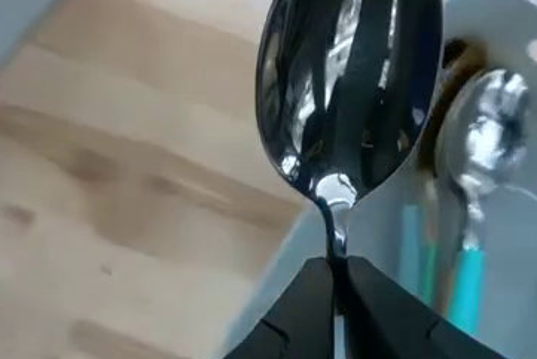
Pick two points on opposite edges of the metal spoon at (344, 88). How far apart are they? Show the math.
Actual span ~ 3.9 cm
Edges: (256, 74), (429, 103)
Span in the image = sqrt((429 - 256)**2 + (103 - 74)**2) = 175 px
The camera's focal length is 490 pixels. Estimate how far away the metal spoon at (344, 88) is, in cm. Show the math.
Distance from the camera = focal length * actual span / span in the image = 490 * 3.9 / 175 = 10.9 cm
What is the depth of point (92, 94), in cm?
27.7
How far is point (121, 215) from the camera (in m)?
0.273
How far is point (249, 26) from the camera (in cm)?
27.3
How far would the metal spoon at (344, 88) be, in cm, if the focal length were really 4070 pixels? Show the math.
Distance from the camera = focal length * actual span / span in the image = 4070 * 3.9 / 175 = 90.7 cm
